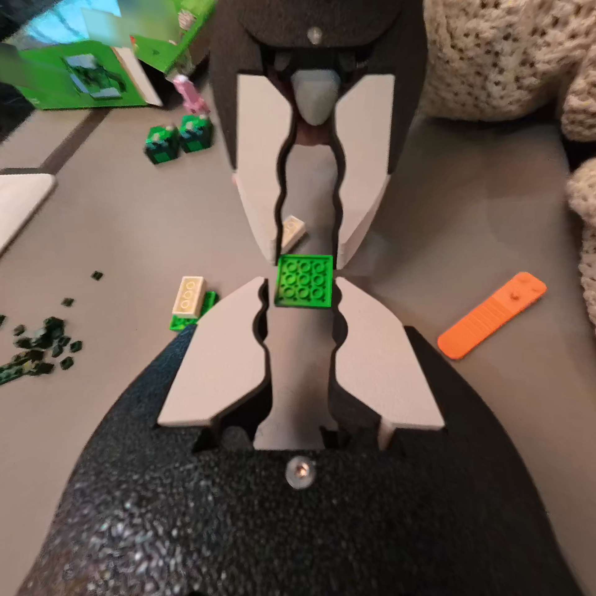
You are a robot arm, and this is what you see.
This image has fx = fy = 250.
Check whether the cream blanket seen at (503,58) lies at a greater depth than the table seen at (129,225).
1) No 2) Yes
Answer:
1
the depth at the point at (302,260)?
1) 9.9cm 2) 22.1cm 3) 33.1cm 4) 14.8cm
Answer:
4
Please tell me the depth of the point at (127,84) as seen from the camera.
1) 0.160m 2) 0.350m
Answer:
2
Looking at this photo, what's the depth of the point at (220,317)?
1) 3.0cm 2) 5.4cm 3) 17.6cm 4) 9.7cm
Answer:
4
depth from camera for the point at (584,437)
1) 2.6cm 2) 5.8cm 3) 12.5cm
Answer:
3
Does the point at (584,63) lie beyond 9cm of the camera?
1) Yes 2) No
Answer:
1
